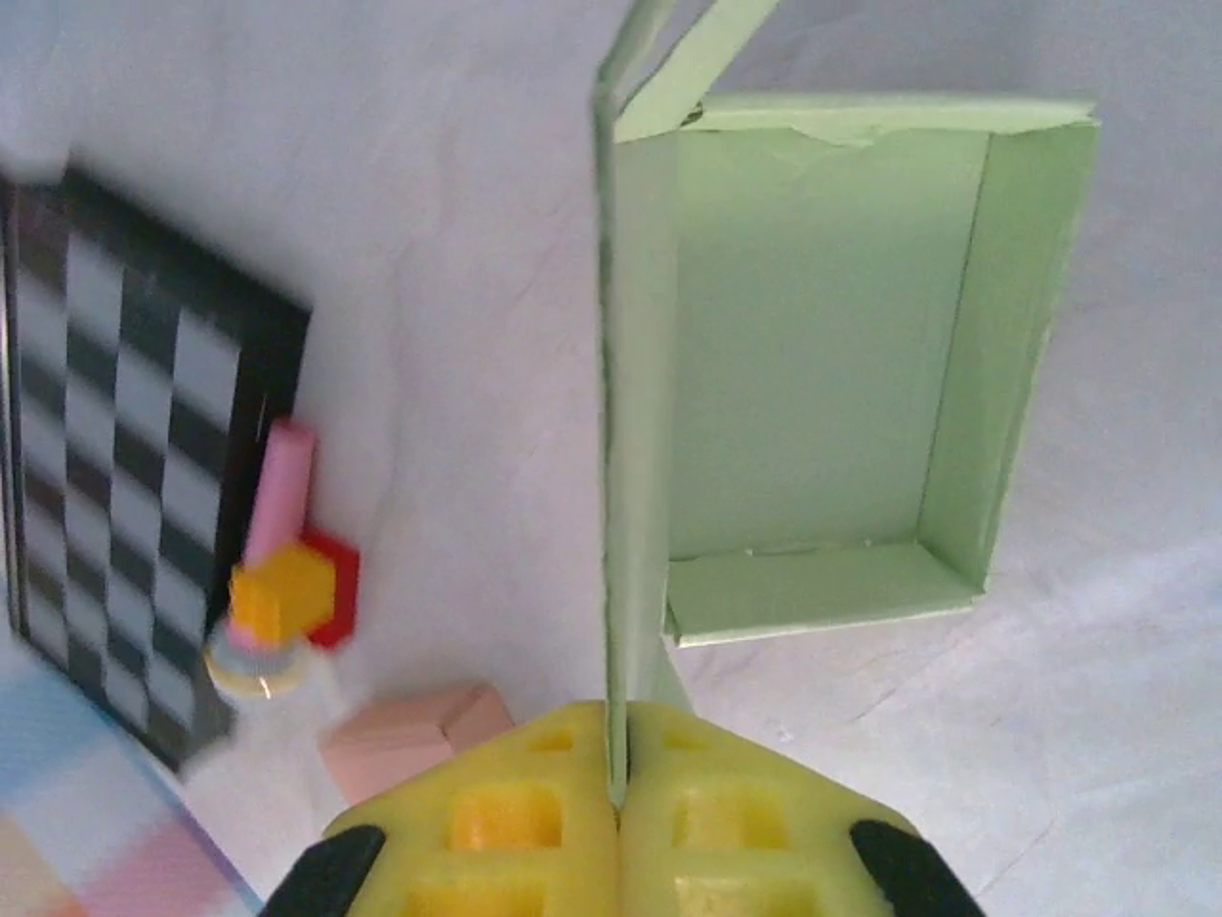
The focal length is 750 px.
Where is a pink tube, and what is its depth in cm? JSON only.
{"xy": [277, 520], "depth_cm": 39.8}
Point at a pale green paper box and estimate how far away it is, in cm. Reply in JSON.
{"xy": [829, 272], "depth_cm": 22.5}
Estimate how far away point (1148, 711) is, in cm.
26.0
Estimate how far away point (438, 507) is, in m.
0.38
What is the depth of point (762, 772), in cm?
7.1
